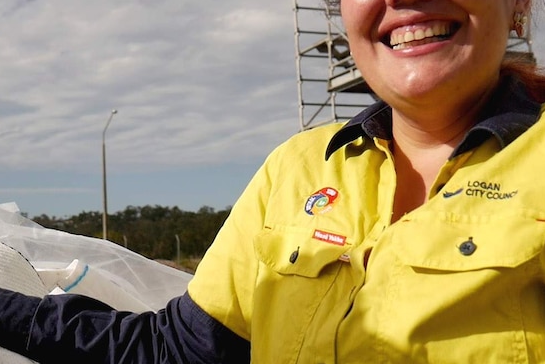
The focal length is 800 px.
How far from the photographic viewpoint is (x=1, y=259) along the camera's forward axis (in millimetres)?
1945

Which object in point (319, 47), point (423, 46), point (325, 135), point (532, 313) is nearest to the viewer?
point (532, 313)

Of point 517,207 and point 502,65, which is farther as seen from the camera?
point 502,65

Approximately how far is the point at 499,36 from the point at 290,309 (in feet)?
2.17

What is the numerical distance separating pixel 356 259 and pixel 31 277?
951mm

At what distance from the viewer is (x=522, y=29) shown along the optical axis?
1.73 meters

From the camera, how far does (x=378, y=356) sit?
131 centimetres

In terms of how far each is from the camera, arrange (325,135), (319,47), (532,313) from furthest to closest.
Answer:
1. (319,47)
2. (325,135)
3. (532,313)

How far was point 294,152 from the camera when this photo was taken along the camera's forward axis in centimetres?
176

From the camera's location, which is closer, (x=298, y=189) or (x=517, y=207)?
(x=517, y=207)

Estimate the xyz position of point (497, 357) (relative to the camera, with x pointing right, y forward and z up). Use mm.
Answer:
(354, 1240, -276)

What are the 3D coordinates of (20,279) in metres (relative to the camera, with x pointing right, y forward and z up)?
(-0.61, 1.96, -0.24)

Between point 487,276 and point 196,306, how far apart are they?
0.68m

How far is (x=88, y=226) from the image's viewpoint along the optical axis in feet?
39.9

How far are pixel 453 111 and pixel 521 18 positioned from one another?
28 cm

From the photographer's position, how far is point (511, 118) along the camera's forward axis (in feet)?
4.70

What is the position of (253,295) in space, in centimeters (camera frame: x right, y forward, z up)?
(-4, 163, -23)

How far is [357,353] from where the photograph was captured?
1.32 m

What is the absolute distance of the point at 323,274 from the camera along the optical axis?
4.83ft

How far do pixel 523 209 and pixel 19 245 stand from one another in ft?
5.55

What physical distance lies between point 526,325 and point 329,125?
2.46ft

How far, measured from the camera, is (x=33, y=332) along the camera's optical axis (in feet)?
5.58

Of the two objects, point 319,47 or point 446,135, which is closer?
point 446,135
